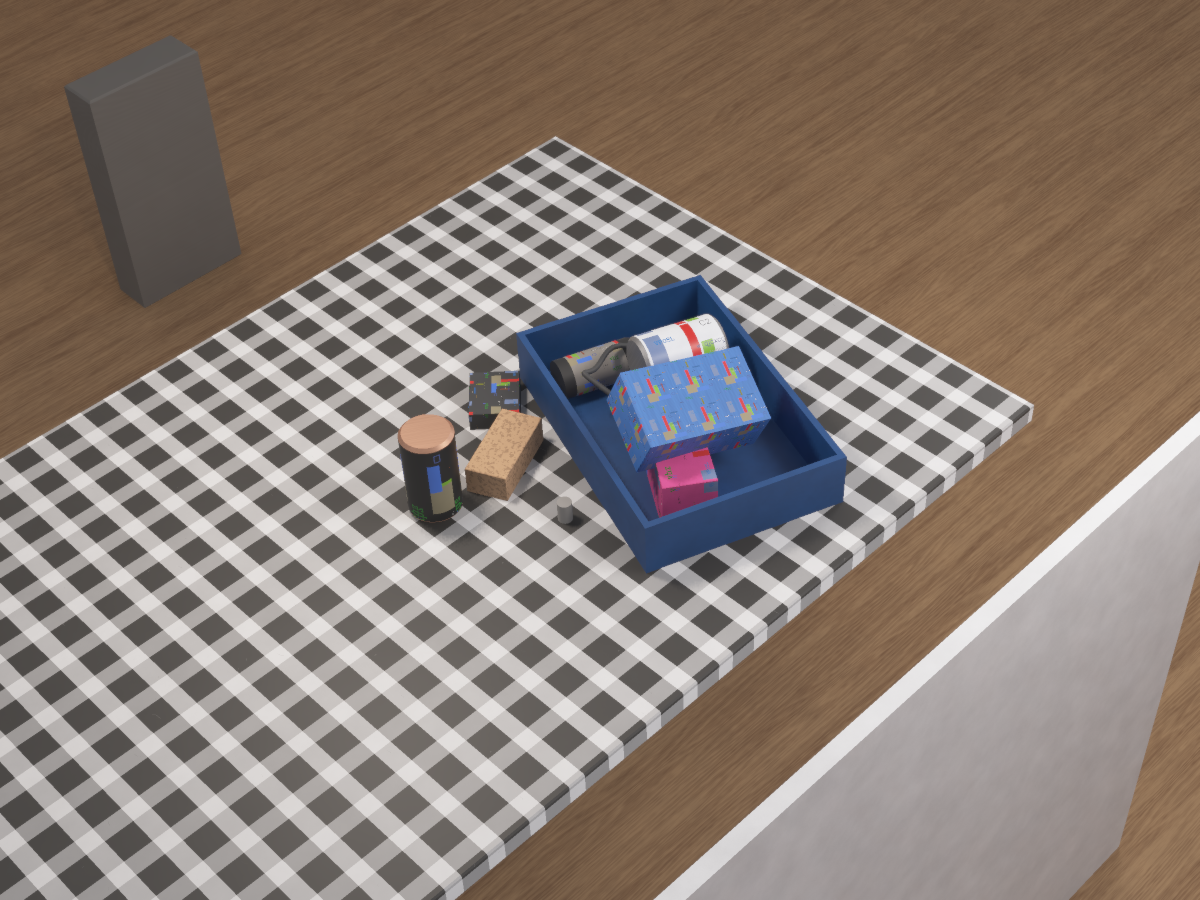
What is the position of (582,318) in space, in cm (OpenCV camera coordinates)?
(-2.2, -16.8, 232.9)

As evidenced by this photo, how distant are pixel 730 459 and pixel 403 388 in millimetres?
439

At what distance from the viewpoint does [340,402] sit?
2338 millimetres

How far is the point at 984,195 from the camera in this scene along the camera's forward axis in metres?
3.804

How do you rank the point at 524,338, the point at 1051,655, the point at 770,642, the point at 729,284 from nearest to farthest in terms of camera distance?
the point at 1051,655, the point at 524,338, the point at 729,284, the point at 770,642

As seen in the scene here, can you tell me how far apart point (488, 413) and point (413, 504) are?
175mm

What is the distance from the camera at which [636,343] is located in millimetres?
2229

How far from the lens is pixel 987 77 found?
412.2 centimetres

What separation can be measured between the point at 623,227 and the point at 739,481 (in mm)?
533

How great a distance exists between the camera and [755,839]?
5.397ft

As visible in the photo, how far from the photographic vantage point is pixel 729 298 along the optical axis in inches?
96.85

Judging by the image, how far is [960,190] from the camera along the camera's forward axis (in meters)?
3.820

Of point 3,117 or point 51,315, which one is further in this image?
point 3,117

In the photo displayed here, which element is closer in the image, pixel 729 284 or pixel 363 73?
pixel 729 284

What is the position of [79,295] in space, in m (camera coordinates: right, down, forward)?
(-1.046, -0.311, 3.673)

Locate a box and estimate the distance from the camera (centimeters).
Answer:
(504, 454), 220.2 centimeters

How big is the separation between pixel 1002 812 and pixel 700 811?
26.34 inches

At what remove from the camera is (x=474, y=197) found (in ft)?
8.682
